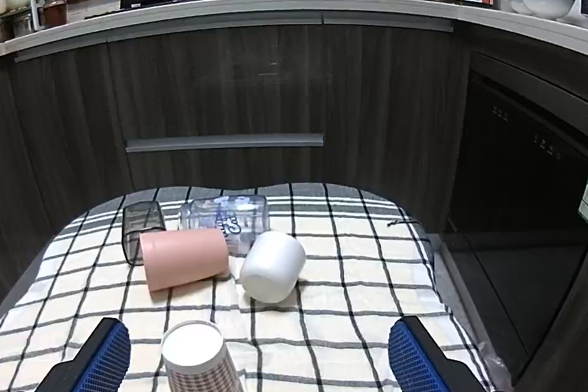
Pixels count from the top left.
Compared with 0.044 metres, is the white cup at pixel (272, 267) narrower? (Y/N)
N
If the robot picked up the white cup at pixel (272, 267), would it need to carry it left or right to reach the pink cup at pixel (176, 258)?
left
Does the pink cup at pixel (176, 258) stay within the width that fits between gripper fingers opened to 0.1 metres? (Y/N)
Y
